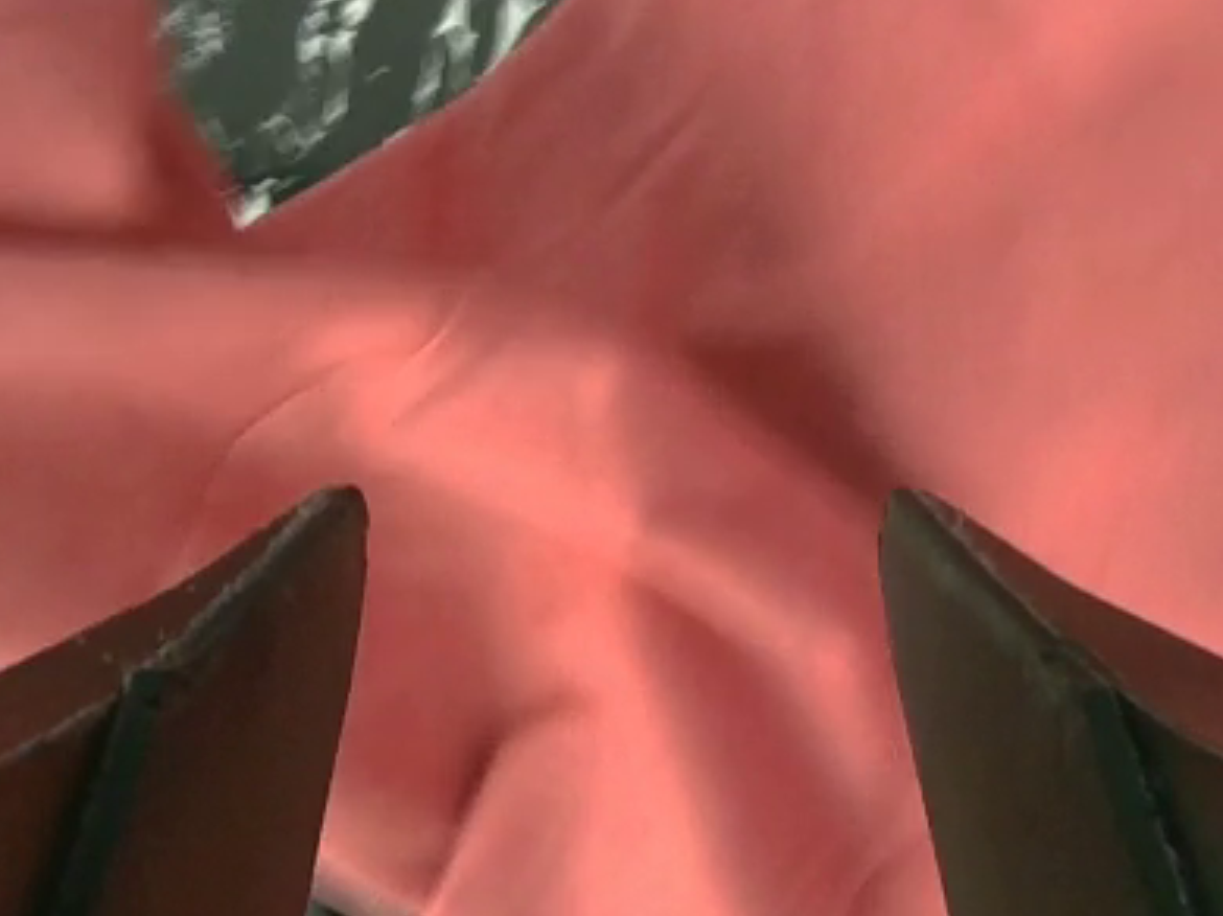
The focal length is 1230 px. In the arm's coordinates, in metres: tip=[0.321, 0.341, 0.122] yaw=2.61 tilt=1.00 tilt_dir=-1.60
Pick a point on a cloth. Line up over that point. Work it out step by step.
Cloth: pixel (1077, 120)
Spot straight below the gripper: (953, 434)
Error right in the picture ≈ 0.023 m
Error up in the picture ≈ 0.057 m
Picture right, in the arm's axes = (cos(yaw), sin(yaw)) = (cos(2.61), sin(2.61)) = (-0.862, 0.507)
Picture up, in the arm's axes = (-sin(yaw), cos(yaw)) = (-0.507, -0.862)
Move = error right · picture right + error up · picture up = 0.023 · (-0.862, 0.507) + 0.057 · (-0.507, -0.862) = (-0.049, -0.037) m
Goal = tip + move = (0.321, 0.341) + (-0.049, -0.037) = (0.272, 0.304) m
Distance to move = √((-0.049)² + (-0.037)²) = 0.061 m
Lined up before moving (within 0.02 m)? 0.061 ≥ 0.02, so no
